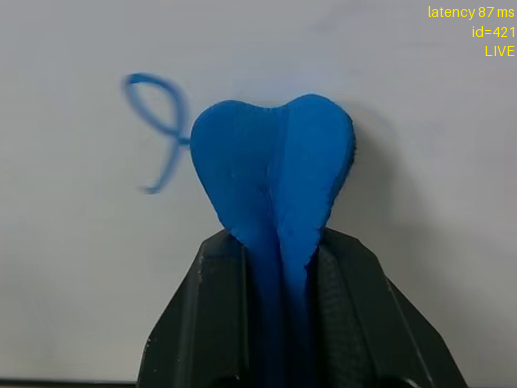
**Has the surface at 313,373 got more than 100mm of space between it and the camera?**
No

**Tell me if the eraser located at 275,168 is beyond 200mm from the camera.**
No

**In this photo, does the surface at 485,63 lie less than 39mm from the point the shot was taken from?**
No

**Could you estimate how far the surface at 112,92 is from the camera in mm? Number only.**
102

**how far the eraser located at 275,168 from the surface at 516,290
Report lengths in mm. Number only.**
76

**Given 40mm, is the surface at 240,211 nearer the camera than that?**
No

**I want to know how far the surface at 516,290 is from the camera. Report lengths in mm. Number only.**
118

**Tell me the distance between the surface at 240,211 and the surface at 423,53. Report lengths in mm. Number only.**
50

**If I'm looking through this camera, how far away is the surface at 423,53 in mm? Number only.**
93

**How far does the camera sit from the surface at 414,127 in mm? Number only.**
101

